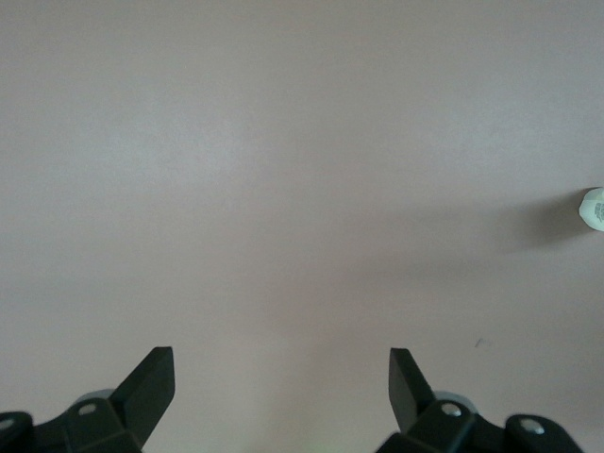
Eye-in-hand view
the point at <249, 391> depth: 25.9 inches.
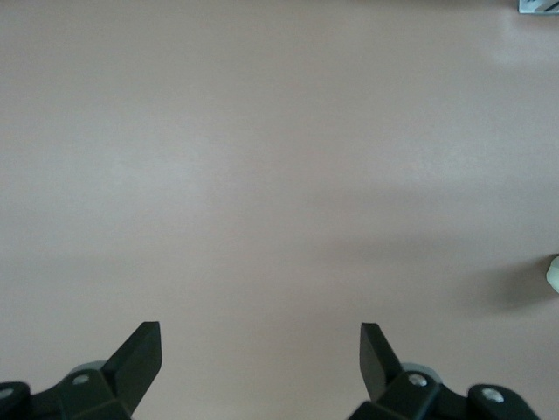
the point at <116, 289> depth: 22.0 inches.
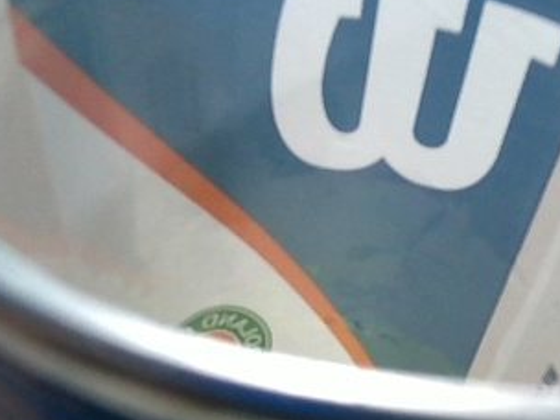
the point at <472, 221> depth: 6.8 inches.
